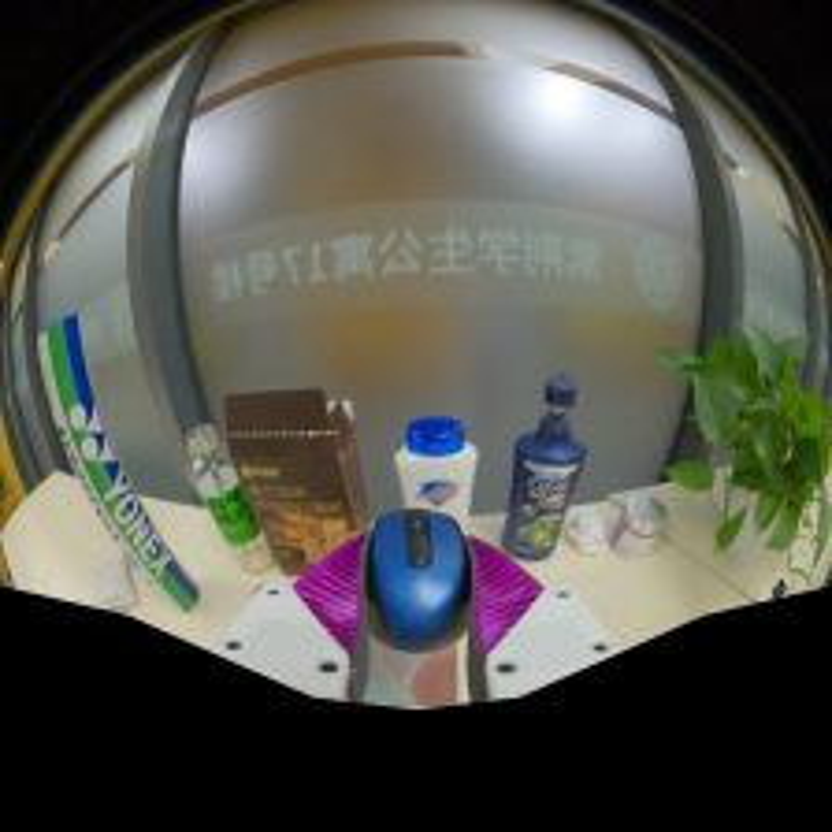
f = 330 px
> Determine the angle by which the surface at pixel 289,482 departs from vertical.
0 degrees.
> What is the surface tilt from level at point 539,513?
90 degrees.
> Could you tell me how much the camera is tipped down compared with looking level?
26 degrees.
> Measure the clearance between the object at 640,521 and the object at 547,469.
9.2 cm.
